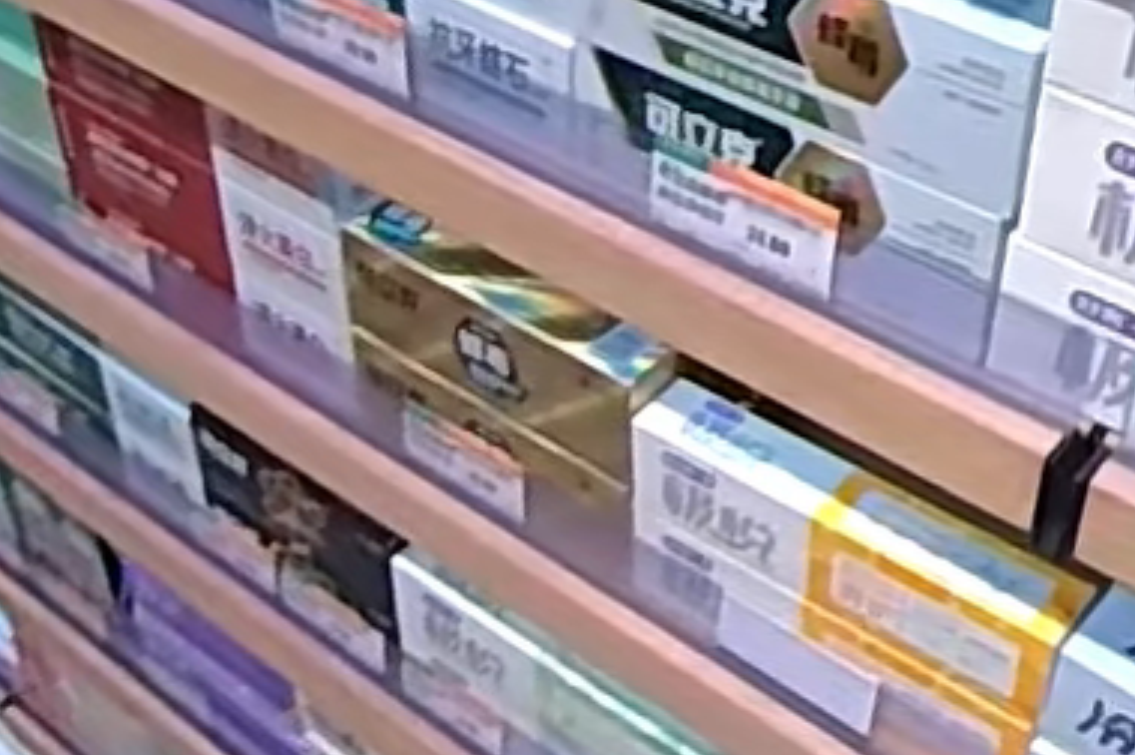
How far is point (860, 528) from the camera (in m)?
0.67
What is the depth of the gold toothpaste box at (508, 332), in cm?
76.2
